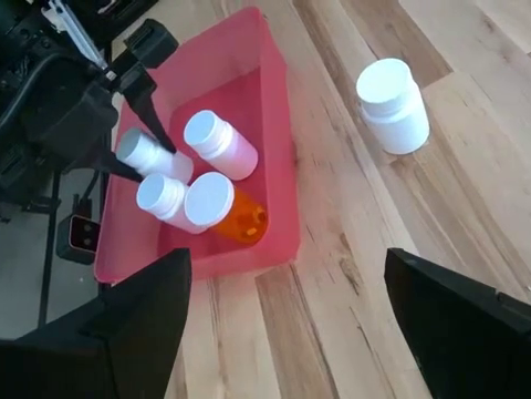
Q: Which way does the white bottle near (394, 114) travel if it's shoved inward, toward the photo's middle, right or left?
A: left
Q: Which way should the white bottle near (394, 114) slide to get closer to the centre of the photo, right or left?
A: left
